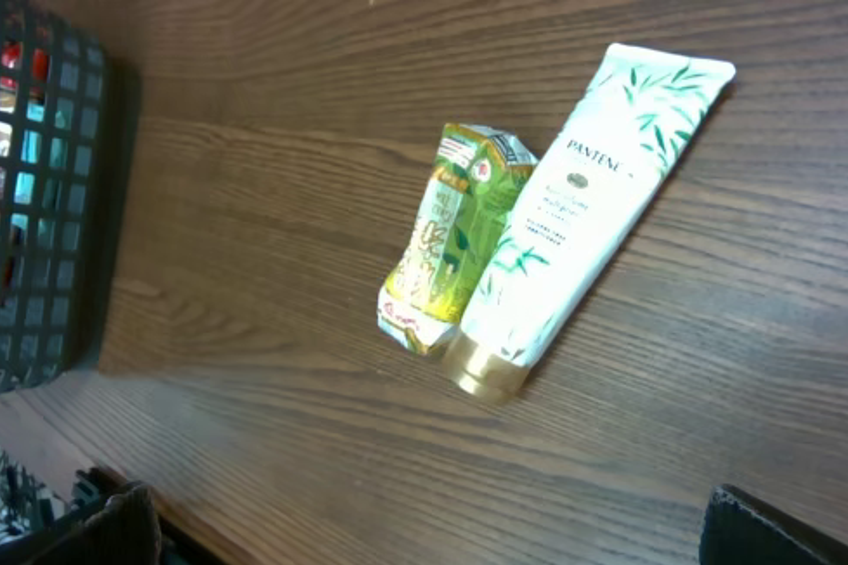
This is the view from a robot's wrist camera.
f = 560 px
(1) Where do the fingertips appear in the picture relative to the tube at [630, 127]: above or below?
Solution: below
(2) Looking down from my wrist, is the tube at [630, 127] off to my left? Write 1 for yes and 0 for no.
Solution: 0
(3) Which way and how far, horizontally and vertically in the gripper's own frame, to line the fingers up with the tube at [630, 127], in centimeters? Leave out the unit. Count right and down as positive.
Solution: 10.5, -3.6
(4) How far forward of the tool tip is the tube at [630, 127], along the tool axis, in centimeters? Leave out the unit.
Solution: 23.6
